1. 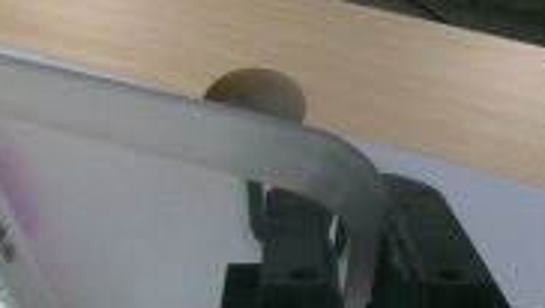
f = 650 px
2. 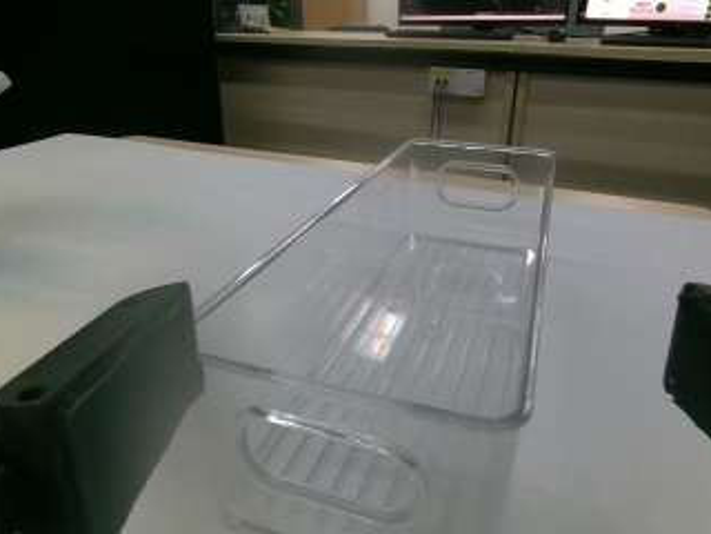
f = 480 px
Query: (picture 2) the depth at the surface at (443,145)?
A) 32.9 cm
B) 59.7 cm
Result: A
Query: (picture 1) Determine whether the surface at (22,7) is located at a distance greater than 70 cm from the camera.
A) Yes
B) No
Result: B
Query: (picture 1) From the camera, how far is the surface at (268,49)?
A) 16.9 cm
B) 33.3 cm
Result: B
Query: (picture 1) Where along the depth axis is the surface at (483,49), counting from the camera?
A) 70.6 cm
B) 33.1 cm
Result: B
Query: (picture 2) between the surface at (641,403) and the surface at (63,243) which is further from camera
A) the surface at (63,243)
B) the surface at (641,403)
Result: A
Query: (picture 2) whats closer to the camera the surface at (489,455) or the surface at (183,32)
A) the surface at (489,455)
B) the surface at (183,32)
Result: A
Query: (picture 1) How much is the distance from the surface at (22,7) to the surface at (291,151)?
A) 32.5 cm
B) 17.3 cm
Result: A
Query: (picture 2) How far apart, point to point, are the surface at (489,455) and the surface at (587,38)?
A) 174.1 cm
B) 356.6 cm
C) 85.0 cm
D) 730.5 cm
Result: A
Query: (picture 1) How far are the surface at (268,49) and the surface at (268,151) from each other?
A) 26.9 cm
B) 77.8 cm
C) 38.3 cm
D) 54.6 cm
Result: A
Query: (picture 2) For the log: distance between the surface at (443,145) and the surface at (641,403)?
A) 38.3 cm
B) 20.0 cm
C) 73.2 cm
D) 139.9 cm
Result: B
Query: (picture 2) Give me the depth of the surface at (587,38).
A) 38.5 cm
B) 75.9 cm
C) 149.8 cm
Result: C
